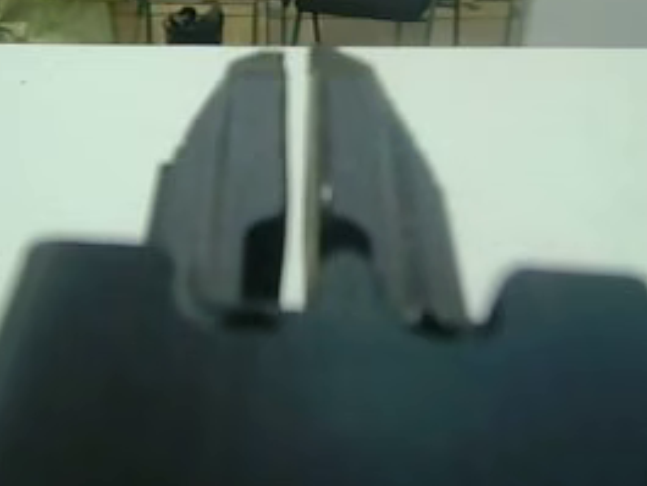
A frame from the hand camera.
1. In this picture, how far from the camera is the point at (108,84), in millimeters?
449 millimeters
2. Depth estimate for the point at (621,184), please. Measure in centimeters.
36.5 centimeters
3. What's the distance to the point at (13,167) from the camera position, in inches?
14.2 inches
